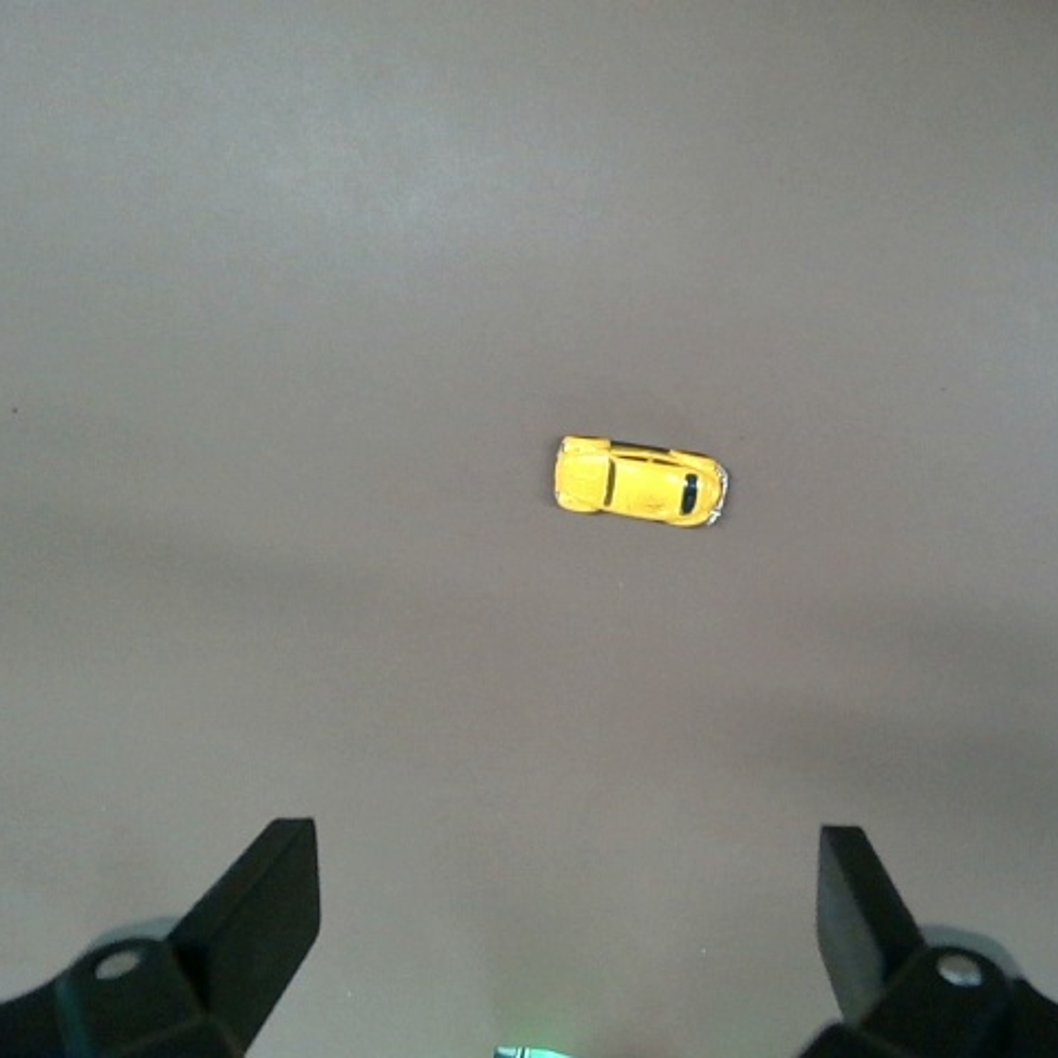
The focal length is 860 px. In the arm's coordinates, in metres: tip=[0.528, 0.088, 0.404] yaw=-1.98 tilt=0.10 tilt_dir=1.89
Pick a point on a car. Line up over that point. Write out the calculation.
Car: at (642, 481)
Spot straight below the gripper: (655, 517)
Gap right in the image ≈ -0.008 m
Gap up in the image ≈ 0.023 m
Image right, in the arm's axes = (cos(yaw), sin(yaw)) = (cos(-1.98), sin(-1.98)) = (-0.398, -0.917)
Image up, in the arm's axes = (-sin(yaw), cos(yaw)) = (0.917, -0.398)
Move = gap right × image right + gap up × image up = -0.008 × (-0.398, -0.917) + 0.023 × (0.917, -0.398) = (0.024, -0.002) m
Target = tip + move = (0.528, 0.088) + (0.024, -0.002) = (0.552, 0.086) m
Length of the move = √(0.024² + (-0.002)²) = 0.024 m
Lined up to begin with (within 0.02 m)? 0.024 ≥ 0.02, so no
